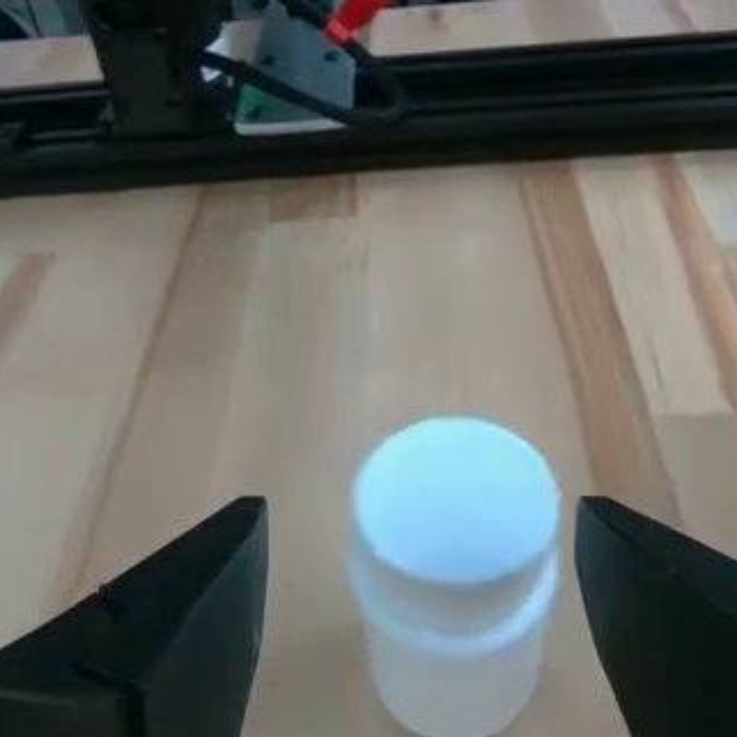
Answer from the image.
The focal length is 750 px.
Question: Give the two-axis move, ignoring depth, that centers the gripper on the white pill bottle at <453, 577>. Measure in centimeters.
Answer: 0.4 cm to the right, 1.1 cm down

Question: How far off is the white pill bottle at <453, 577> from whoever took this picture?
A. 12.0 cm
B. 5.8 cm
C. 17.3 cm
D. 8.3 cm
Answer: A. 12.0 cm

